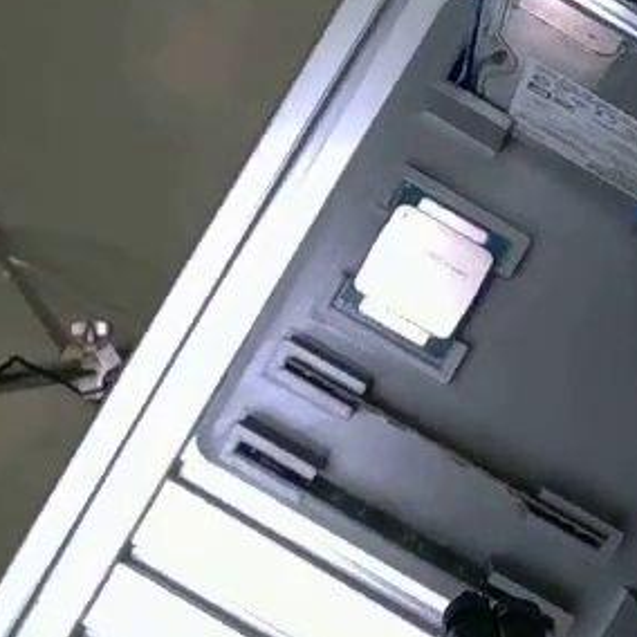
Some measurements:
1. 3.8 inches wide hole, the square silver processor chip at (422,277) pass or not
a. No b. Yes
b
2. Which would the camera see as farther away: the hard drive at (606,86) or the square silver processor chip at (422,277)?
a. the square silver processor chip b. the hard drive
a
